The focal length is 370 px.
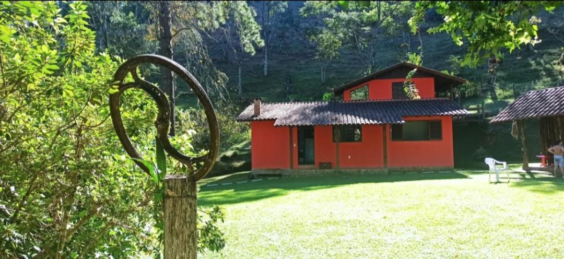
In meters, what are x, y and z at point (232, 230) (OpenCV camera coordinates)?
(-0.89, 1.82, 6.76)

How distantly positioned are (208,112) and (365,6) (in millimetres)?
1300

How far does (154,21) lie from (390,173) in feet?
38.9

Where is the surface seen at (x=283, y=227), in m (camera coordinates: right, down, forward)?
(0.03, 1.77, 6.75)

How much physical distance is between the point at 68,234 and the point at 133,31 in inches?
509

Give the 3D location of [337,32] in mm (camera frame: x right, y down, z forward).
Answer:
(5657, -10000, 38375)

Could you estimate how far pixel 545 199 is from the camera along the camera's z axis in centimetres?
833

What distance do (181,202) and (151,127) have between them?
107 centimetres

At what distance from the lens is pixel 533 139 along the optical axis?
23.6m

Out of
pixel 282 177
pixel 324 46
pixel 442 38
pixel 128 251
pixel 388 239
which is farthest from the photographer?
pixel 442 38

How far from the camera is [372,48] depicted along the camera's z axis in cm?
3962

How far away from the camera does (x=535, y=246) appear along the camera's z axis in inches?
196

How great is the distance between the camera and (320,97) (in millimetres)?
39969

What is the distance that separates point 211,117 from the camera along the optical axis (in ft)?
7.71

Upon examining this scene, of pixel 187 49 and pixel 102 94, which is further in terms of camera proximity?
pixel 187 49

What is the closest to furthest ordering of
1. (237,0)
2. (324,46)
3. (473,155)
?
1. (237,0)
2. (473,155)
3. (324,46)

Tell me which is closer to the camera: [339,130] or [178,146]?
[178,146]

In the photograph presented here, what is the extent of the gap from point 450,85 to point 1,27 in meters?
21.2

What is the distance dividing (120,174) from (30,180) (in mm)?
628

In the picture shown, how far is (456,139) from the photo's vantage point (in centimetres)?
2452

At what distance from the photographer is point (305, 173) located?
18.0 meters

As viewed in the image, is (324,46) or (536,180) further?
(324,46)

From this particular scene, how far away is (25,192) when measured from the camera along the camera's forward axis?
251cm
